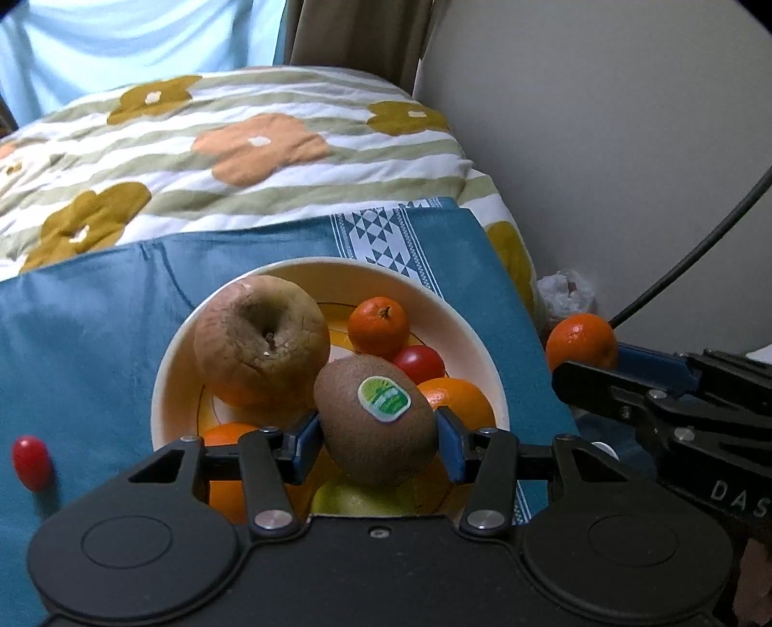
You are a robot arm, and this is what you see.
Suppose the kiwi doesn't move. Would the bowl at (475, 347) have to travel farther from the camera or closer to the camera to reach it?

Closer

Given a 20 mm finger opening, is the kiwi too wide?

Yes

